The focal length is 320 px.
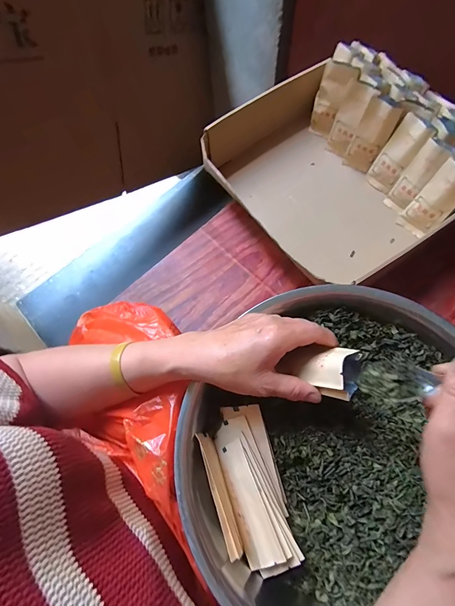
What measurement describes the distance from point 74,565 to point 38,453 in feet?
0.254

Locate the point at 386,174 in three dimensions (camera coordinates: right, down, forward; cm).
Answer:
(24.8, -20.0, 50.3)

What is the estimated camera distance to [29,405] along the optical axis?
309 mm

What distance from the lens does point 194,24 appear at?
79.1 cm

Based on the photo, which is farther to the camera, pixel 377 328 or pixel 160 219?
pixel 160 219

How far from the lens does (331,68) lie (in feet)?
1.646

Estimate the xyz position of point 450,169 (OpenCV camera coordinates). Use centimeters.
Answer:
(29.1, -17.4, 42.3)

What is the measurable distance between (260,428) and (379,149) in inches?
17.81

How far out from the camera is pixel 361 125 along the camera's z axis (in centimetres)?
50.0

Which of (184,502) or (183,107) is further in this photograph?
(183,107)

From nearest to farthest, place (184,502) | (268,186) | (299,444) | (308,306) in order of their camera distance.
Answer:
(184,502), (299,444), (308,306), (268,186)

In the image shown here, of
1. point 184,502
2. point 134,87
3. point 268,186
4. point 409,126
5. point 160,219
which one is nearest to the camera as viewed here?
point 184,502

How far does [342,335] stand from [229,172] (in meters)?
0.345

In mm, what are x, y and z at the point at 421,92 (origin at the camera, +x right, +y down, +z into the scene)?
(282, -307, 472)

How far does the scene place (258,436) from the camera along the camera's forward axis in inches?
13.50

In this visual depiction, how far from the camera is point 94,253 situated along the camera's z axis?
1.068m

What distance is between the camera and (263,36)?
709mm

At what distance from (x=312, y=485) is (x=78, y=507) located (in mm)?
227

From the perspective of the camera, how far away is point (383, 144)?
496 millimetres

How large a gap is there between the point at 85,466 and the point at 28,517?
54 millimetres

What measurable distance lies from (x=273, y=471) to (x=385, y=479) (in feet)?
0.353

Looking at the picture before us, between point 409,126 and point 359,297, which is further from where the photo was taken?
point 409,126

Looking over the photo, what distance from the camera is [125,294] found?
48.1cm
